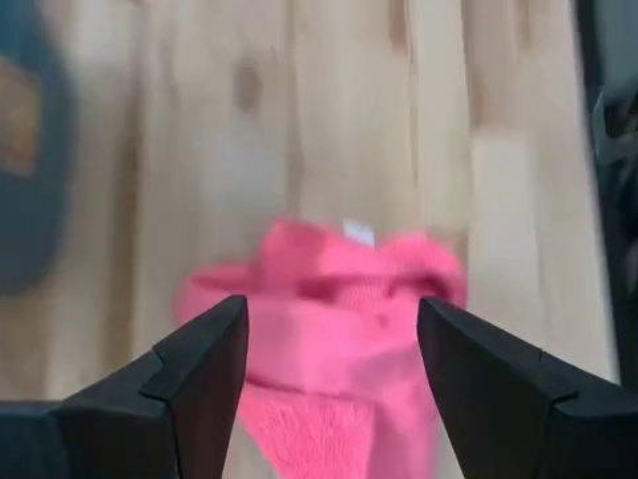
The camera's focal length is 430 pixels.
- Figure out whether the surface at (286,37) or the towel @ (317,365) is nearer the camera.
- the towel @ (317,365)
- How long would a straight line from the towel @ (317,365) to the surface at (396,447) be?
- 0.067 meters
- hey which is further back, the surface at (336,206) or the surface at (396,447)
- the surface at (336,206)
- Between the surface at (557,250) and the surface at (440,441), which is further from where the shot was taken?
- the surface at (557,250)
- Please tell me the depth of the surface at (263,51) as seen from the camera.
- 0.290 meters
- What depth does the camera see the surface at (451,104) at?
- 0.315 meters
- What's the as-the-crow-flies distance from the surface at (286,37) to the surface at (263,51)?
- 0.019 meters
